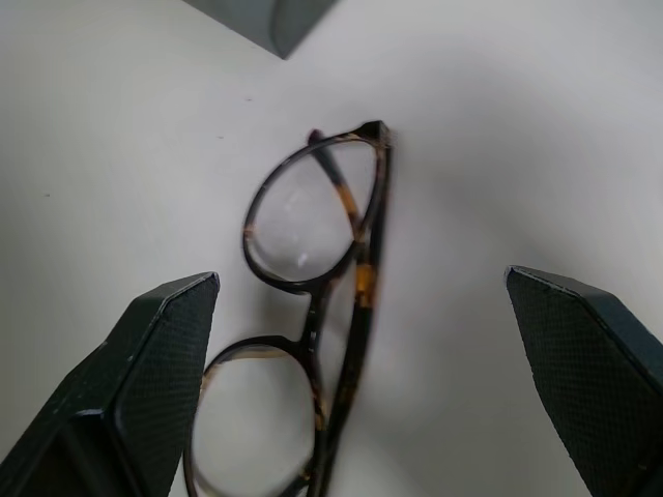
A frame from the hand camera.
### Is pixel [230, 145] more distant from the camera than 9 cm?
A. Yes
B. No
A. Yes

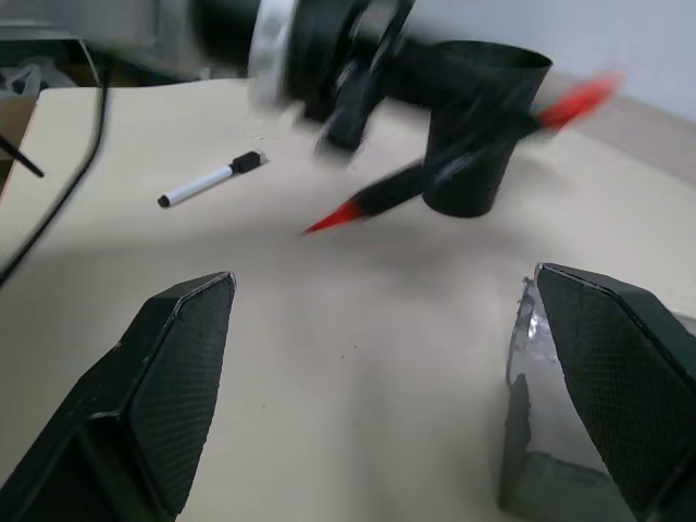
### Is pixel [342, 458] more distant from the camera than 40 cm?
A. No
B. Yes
A. No

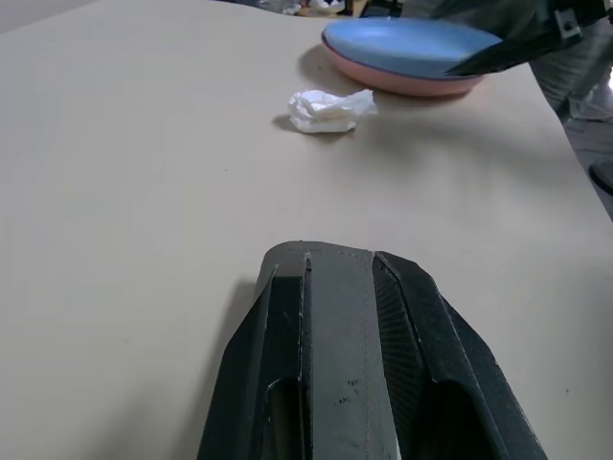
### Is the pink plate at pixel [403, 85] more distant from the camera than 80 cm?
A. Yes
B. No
B. No

